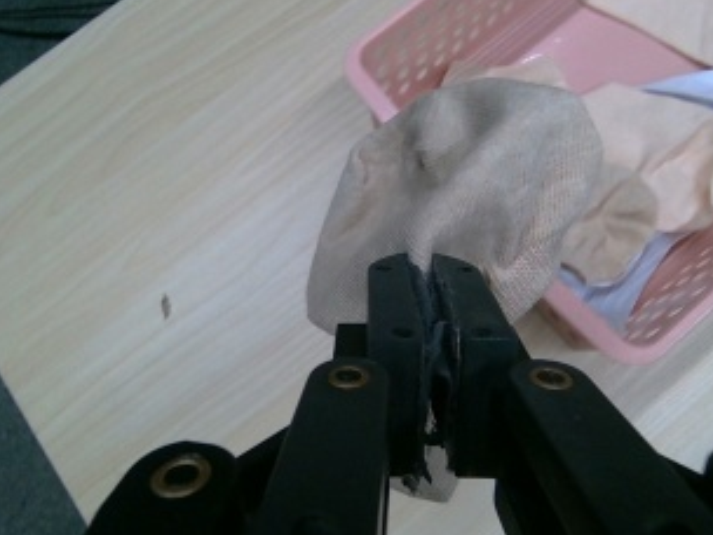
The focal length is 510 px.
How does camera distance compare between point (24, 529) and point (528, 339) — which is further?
point (24, 529)

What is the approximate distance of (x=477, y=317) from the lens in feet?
0.28

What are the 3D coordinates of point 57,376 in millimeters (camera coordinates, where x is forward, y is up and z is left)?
(330, -70, 191)

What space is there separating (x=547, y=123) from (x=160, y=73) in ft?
1.06

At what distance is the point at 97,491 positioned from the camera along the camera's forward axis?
1.023ft

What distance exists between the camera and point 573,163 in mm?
135

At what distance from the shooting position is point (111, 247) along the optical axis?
1.134 feet

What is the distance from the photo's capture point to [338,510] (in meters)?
0.05

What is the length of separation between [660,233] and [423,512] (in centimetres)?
21.3

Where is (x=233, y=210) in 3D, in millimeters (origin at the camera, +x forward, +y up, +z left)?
(342, 38, 82)

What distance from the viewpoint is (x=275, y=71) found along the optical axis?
362mm

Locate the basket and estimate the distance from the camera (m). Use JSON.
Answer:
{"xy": [383, 69], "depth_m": 0.292}

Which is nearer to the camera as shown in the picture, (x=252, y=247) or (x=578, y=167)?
(x=578, y=167)

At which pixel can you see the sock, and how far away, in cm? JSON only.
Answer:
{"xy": [472, 186], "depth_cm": 12.8}

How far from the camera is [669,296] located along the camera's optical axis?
25.9 centimetres

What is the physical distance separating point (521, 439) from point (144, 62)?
0.39 meters

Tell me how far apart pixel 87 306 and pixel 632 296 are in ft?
1.12

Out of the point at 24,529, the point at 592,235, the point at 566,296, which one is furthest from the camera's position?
the point at 24,529

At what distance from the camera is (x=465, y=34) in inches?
12.62
